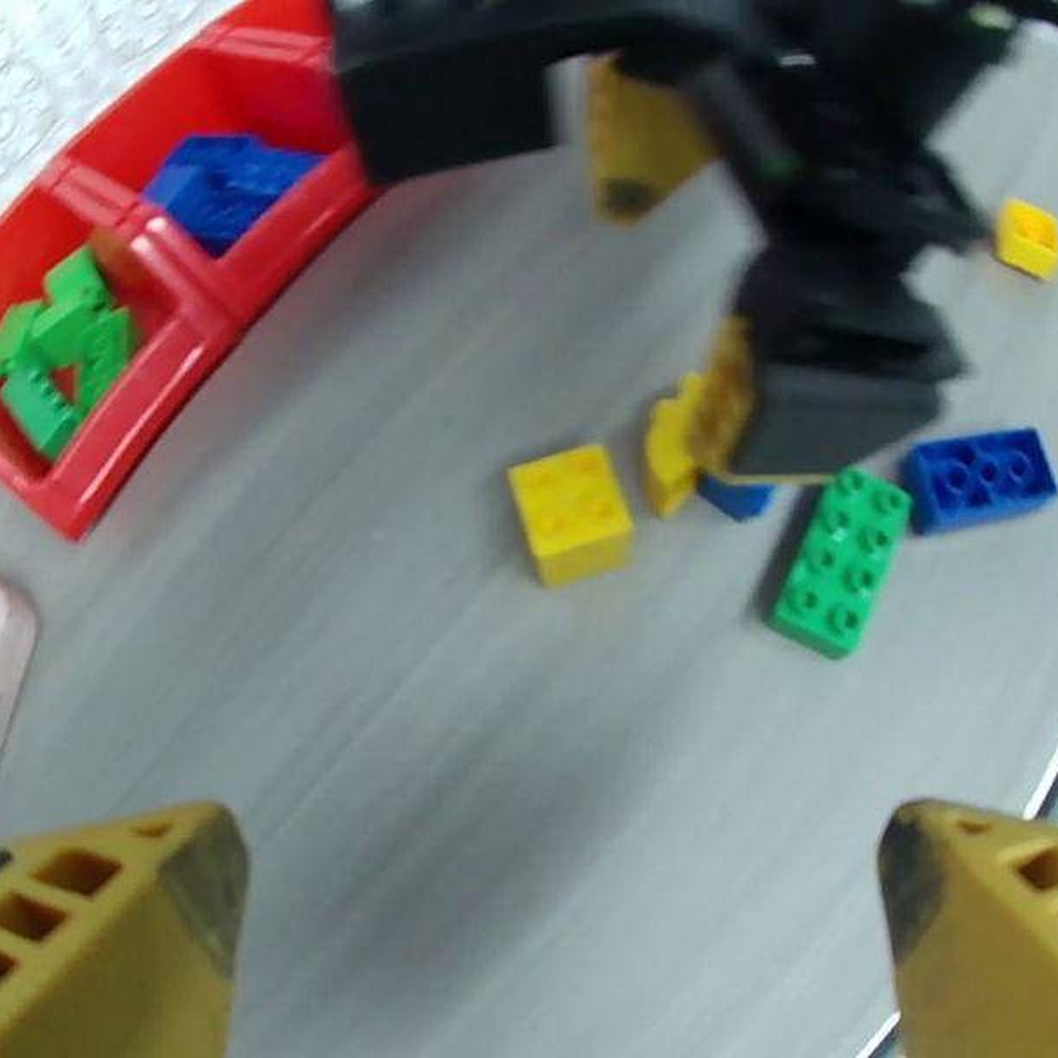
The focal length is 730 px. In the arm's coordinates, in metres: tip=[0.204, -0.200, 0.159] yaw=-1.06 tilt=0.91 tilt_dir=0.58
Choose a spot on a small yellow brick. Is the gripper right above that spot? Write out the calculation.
Small yellow brick: pixel (1031, 241)
Where the gripper would land: (592, 837)
Error right in the image: about 0.236 m
Error up in the image: about 0.249 m
Image right, in the arm's axes = (cos(yaw), sin(yaw)) = (cos(-1.06), sin(-1.06)) = (0.489, -0.872)
Image up, in the arm's axes = (-sin(yaw), cos(yaw)) = (0.872, 0.489)
Move = error right * image right + error up * image up = 0.236 * (0.489, -0.872) + 0.249 * (0.872, 0.489) = (0.333, -0.084) m
Target = tip + move = (0.204, -0.200) + (0.333, -0.084) = (0.537, -0.284) m
Distance to move = sqrt(0.333^2 + (-0.084)^2) = 0.343 m
Lined up (within 0.02 m)? 0.343 >= 0.02, so no
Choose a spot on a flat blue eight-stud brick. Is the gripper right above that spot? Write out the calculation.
Flat blue eight-stud brick: pixel (982, 477)
Where the gripper would land: (592, 837)
Error right in the image: about 0.160 m
Error up in the image: about 0.121 m
Image right, in the arm's axes = (cos(yaw), sin(yaw)) = (cos(-1.06), sin(-1.06)) = (0.489, -0.872)
Image up, in the arm's axes = (-sin(yaw), cos(yaw)) = (0.872, 0.489)
Move = error right * image right + error up * image up = 0.160 * (0.489, -0.872) + 0.121 * (0.872, 0.489) = (0.184, -0.080) m
Target = tip + move = (0.204, -0.200) + (0.184, -0.080) = (0.388, -0.280) m
Distance to move = sqrt(0.184^2 + (-0.080)^2) = 0.201 m
Lined up (within 0.02 m)? 0.201 >= 0.02, so no
